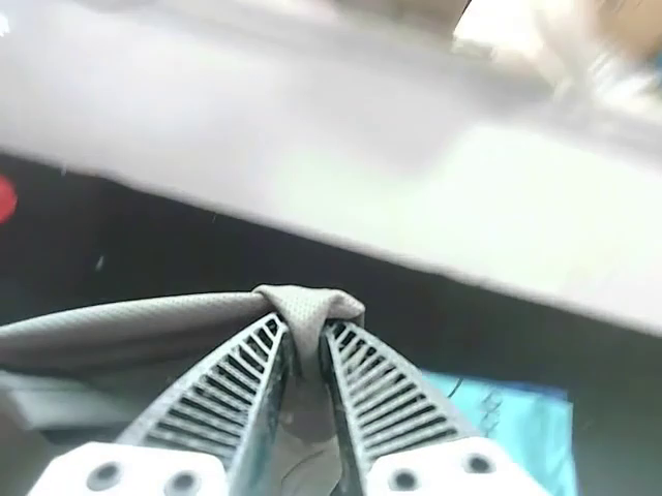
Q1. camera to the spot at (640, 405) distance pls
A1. 0.480 m

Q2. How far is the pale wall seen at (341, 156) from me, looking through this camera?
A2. 0.522 m

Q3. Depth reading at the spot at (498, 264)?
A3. 0.561 m

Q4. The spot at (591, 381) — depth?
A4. 0.492 m

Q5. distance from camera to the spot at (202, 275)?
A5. 0.512 m

